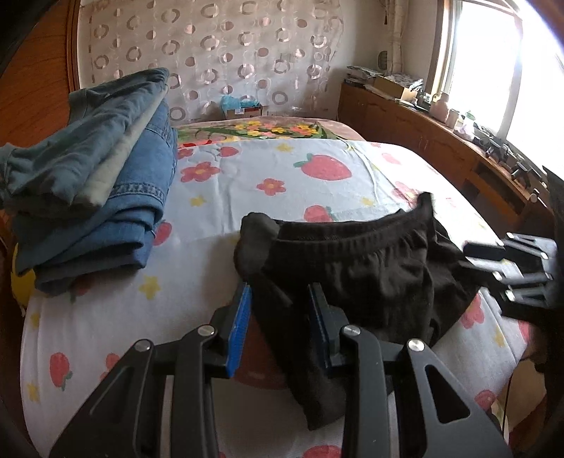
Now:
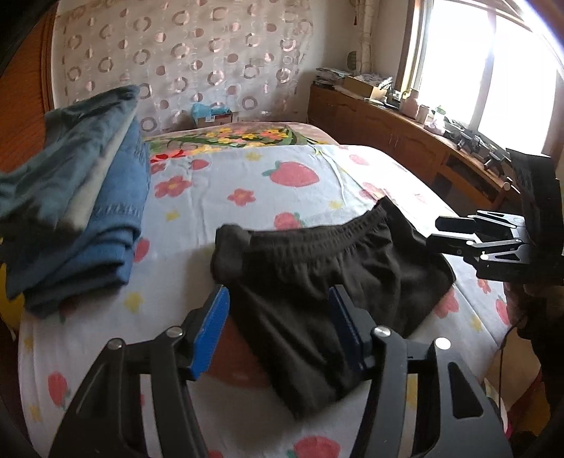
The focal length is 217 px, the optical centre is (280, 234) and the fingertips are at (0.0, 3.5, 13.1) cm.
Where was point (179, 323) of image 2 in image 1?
[206, 318]
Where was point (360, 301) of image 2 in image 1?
[393, 306]
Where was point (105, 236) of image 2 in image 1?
[124, 215]
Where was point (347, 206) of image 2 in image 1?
[379, 204]
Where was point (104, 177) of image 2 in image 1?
[127, 154]
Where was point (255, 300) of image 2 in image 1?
[280, 296]
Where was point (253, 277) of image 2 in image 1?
[280, 272]
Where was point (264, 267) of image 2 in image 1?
[292, 262]
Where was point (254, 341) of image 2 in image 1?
[276, 339]
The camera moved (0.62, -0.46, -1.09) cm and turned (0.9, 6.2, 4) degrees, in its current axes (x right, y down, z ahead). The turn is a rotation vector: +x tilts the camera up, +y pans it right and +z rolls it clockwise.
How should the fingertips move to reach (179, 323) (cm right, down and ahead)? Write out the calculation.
In image 1: (206, 318)
Lens distortion: too large to triangulate
Depth by eye ≈ 14.4 cm
Right of the camera ≈ -7.8 cm
Down from the camera ≈ 6.9 cm
From the fingertips = (right, down, depth) - fingertips = (-7.8, 6.9, 14.4) - (0.0, 3.5, 13.1) = (-7.8, 3.4, 1.3) cm
Is that point where the fingertips would close? no
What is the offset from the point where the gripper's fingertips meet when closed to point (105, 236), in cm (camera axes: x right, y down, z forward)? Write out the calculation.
In image 1: (124, 215)
Lens distortion: too large to triangulate
Depth by eye ≈ 12.4 cm
Right of the camera ≈ -13.2 cm
Down from the camera ≈ 0.2 cm
From the fingertips = (right, down, depth) - fingertips = (-13.2, 0.2, 12.4) - (0.0, 3.5, 13.1) = (-13.2, -3.3, -0.7) cm
Is that point where the fingertips would close? no
